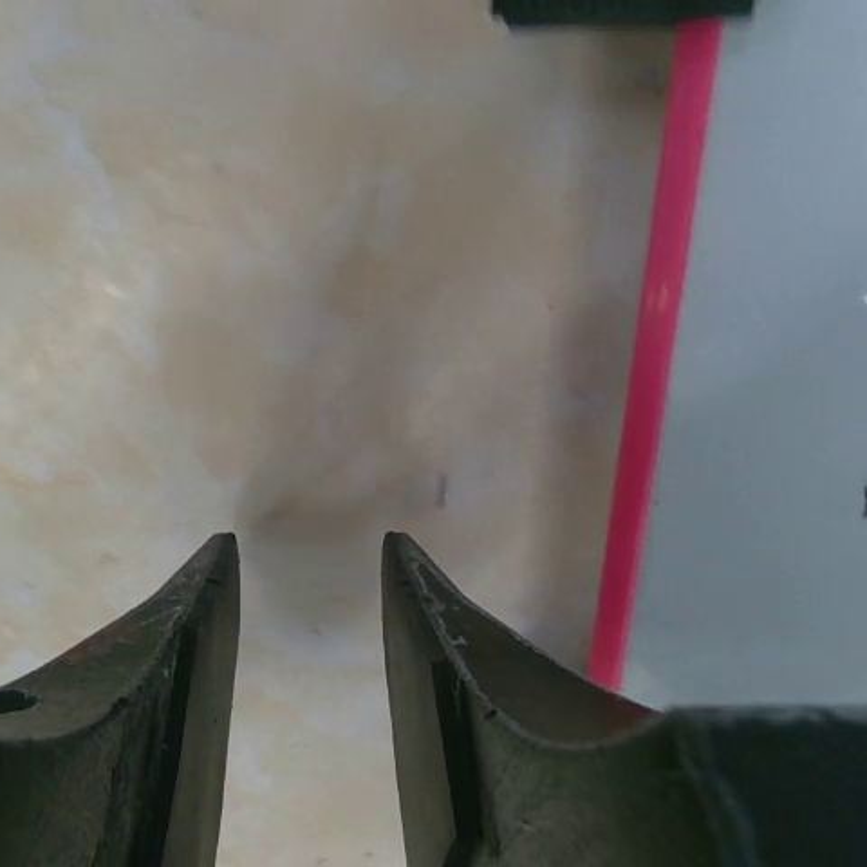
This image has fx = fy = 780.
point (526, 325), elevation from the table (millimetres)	0
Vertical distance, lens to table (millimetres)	144
